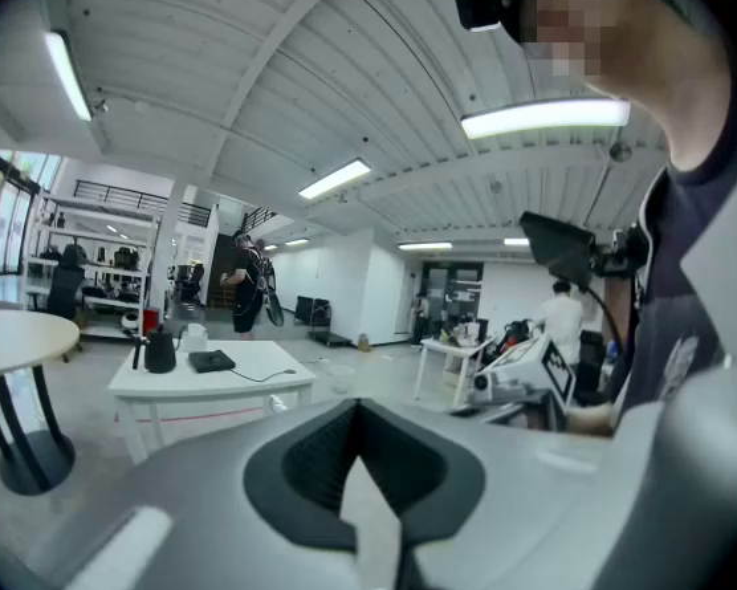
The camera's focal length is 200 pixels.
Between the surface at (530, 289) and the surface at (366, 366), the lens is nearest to the surface at (366, 366).
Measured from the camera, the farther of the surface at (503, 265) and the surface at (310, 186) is the surface at (503, 265).
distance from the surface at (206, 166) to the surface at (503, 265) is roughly 622 cm
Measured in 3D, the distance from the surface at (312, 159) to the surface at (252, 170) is 105 cm.
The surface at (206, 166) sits 220 cm from the camera.
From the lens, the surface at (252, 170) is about 248 cm away.
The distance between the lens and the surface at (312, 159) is 229 cm.
